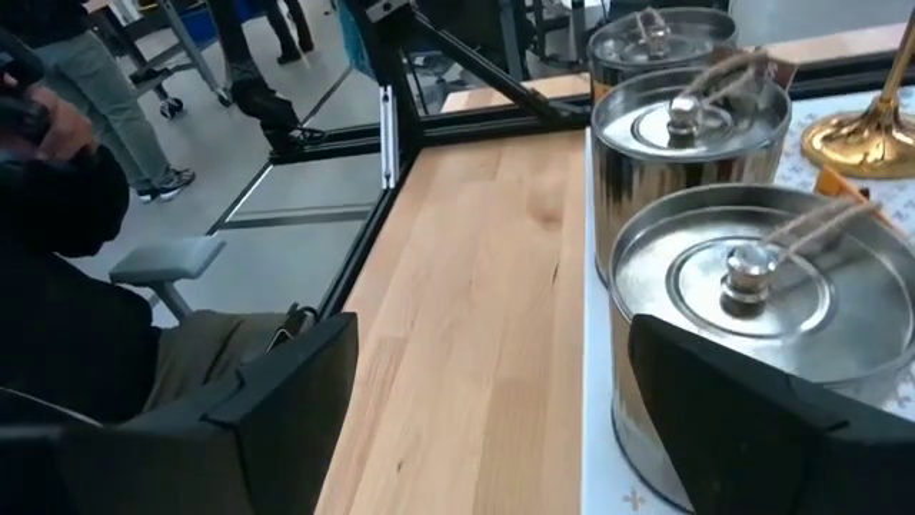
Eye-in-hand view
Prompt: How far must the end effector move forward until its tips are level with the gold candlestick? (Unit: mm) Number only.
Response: 177

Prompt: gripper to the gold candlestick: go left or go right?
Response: right

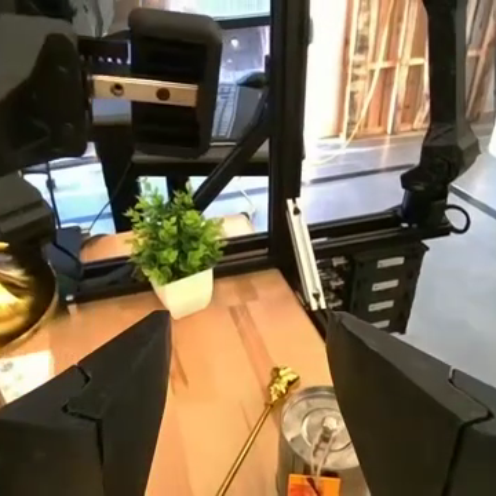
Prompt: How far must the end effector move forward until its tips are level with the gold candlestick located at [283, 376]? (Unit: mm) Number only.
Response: 300

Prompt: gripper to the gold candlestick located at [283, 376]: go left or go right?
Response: right

